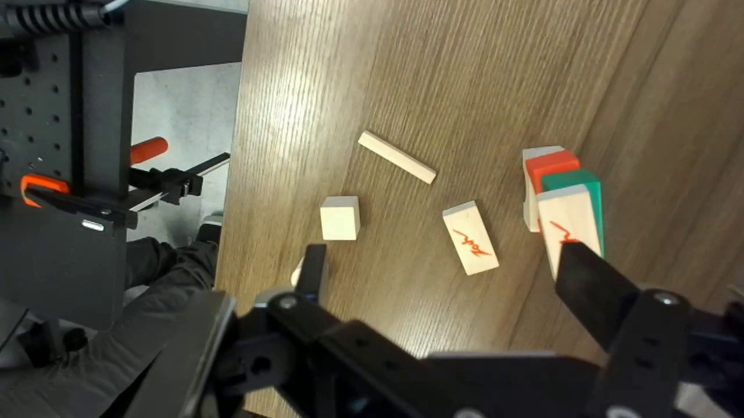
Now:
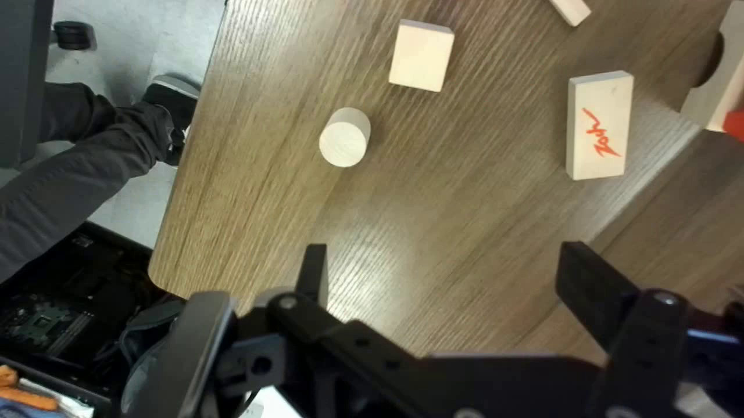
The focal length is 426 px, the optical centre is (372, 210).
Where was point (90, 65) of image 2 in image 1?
[155, 218]
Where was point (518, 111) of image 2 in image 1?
[418, 236]
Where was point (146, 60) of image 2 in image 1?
[196, 206]
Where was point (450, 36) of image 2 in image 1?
[351, 208]
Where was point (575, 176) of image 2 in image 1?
[468, 273]
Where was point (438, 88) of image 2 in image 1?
[354, 237]
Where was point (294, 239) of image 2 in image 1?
hidden
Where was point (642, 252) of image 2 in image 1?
[547, 314]
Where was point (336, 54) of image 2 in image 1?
[294, 223]
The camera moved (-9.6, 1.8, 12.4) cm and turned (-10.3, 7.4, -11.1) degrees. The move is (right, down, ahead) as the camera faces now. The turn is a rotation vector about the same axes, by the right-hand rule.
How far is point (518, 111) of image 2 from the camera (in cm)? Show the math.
Match in image 1: (418, 236)
Lens distortion: small
With the camera's turn undone = (418, 236) rotated by (10.3, -7.4, 11.1) degrees = (365, 163)
Shift in x = 365 - 518 = -153 px
Pixels from centre = 365 - 372 = -7 px
Depth = (focal length * move right - pixels from centre * move ahead) / shift = (426 * (-9.6) - (-7) * 12.4) / (-153) = (-4089.6 - (-86.8)) / (-153) = -4002.8 / (-153) = 26.2 cm
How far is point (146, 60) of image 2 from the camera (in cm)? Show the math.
Match in image 1: (196, 206)
Lens distortion: small
With the camera's turn undone = (196, 206) rotated by (10.3, -7.4, 11.1) degrees = (134, 83)
Shift in y = 83 - 60 = 23 px
Pixels from centre = 83 - 210 = -127 px
Depth = (focal length * move down - pixels from centre * move ahead) / shift = (426 * 1.8 - (-127) * 12.4) / 23 = (766.8 - (-1574.8)) / 23 = 2341.6 / 23 = 101.8 cm
